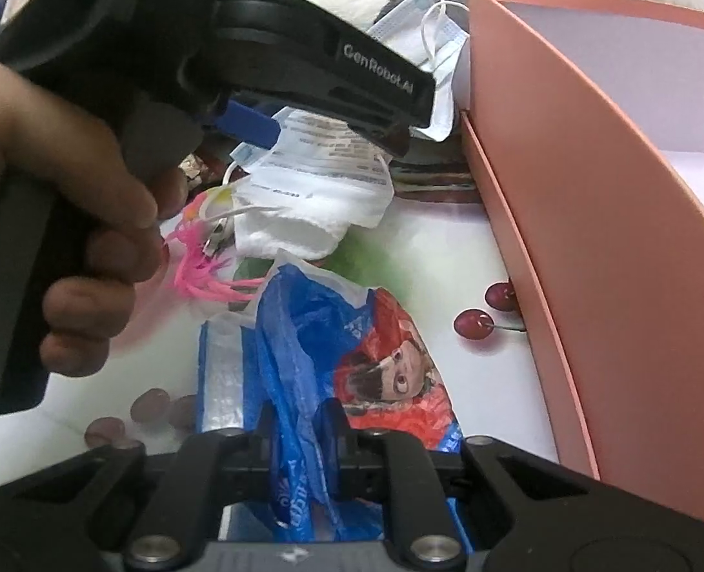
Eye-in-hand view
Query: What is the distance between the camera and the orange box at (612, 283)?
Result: approx. 13.1 centimeters
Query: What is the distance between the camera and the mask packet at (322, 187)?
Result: approx. 24.1 centimeters
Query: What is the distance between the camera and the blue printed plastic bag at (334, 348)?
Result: approx. 15.9 centimeters
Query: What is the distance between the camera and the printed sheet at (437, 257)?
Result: approx. 25.4 centimeters
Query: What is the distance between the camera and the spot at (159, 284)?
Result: approx. 25.4 centimeters
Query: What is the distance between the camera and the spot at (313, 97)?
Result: approx. 15.8 centimeters
